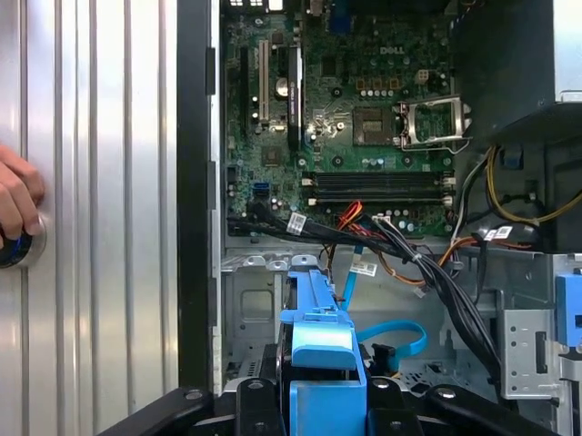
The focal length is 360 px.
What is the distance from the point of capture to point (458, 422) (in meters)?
0.10

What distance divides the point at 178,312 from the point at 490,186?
321mm

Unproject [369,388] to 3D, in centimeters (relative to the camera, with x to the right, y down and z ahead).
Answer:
(2.5, 5.2, 11.2)

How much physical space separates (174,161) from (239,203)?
9.4 cm

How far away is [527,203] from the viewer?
39.2 cm

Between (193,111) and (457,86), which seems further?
(457,86)

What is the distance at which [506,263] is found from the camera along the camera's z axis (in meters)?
0.29

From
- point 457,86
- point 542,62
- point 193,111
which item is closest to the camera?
point 193,111

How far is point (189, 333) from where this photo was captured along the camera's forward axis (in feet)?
0.75

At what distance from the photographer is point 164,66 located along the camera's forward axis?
40.9 centimetres

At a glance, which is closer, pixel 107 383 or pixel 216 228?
pixel 216 228

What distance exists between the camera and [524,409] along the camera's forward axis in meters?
0.27

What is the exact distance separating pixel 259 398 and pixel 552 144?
16.69 inches

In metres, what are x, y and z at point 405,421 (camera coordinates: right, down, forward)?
(0.028, 0.048, 0.086)

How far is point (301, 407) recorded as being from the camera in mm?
105

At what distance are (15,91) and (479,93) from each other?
501 millimetres

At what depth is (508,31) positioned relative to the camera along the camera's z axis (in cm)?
30.0

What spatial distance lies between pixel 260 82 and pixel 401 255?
225mm

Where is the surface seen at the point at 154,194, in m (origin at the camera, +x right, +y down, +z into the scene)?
(-0.152, -0.031, 0.406)

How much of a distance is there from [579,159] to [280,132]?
298 mm

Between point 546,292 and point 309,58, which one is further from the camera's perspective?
point 309,58

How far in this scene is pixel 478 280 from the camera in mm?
314

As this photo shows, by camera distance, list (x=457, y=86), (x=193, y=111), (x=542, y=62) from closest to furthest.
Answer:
(x=193, y=111), (x=542, y=62), (x=457, y=86)
